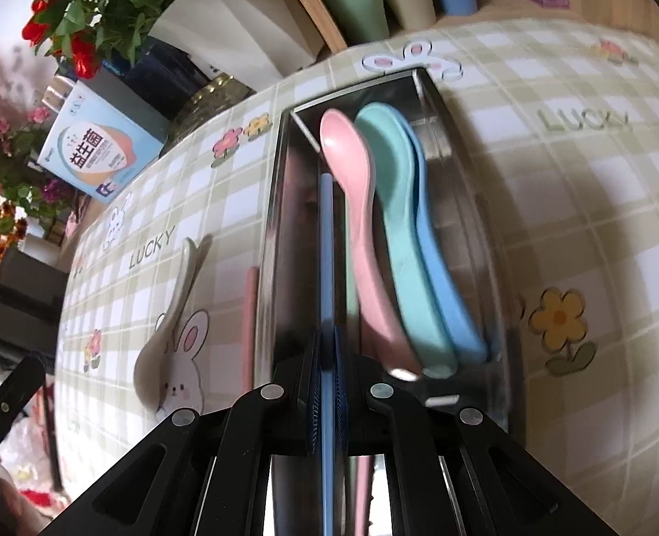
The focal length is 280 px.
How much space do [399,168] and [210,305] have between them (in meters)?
0.152

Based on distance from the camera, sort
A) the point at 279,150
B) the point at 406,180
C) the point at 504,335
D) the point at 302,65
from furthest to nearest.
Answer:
the point at 302,65 > the point at 279,150 > the point at 406,180 > the point at 504,335

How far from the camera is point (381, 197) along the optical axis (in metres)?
0.132

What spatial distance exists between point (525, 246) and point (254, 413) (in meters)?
0.134

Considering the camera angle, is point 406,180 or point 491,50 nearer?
point 406,180

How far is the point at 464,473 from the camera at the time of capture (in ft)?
0.172

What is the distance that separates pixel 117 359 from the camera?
0.750 ft

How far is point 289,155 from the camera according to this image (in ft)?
0.493

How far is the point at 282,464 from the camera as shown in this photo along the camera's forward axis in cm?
9.1

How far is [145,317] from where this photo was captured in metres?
0.224

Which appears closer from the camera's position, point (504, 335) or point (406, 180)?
point (504, 335)

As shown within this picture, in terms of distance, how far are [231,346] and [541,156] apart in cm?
22.4

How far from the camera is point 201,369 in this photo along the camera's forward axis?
17.2 cm

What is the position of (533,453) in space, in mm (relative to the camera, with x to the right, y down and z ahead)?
(89, 81, 79)

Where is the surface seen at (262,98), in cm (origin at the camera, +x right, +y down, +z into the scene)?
(-7.5, -19.3, 27.6)

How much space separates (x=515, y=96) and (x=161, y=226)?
1.139 feet

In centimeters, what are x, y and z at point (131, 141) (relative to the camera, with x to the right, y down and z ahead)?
(-37.0, -23.7, 39.8)

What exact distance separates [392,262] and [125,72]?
24.23 inches

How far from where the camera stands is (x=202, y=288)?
0.198 m

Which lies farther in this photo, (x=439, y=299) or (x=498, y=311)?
(x=439, y=299)

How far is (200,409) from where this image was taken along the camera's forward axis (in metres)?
0.160

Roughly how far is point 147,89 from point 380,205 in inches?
22.82

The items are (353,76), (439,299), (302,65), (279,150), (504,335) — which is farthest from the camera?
(302,65)
